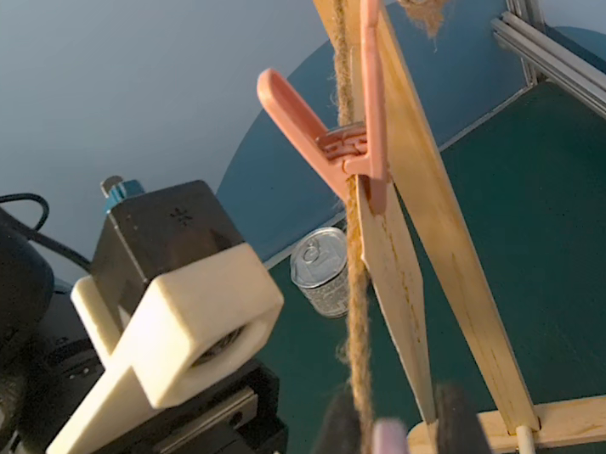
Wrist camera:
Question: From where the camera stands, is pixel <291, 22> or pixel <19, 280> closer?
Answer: pixel <19, 280>

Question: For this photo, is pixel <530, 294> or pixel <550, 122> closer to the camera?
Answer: pixel <530, 294>

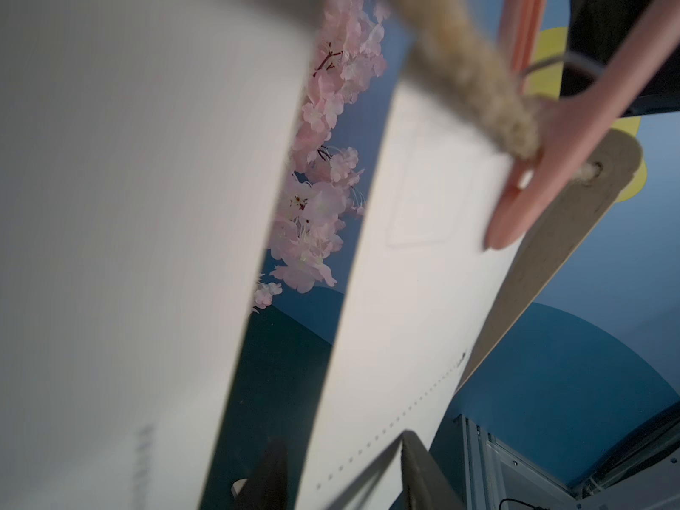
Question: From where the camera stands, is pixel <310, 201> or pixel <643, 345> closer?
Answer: pixel <310, 201>

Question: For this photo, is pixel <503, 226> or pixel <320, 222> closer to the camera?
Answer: pixel <503, 226>

